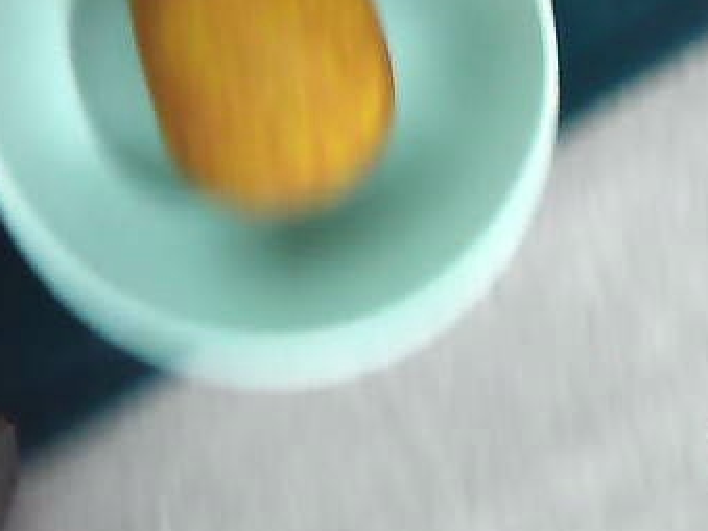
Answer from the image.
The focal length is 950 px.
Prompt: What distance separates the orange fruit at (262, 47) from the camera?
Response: about 8.1 inches

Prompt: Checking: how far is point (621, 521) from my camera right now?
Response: about 10.9 inches

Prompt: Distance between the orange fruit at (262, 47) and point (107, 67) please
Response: about 1.8 inches

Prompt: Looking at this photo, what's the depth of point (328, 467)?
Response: about 10.5 inches

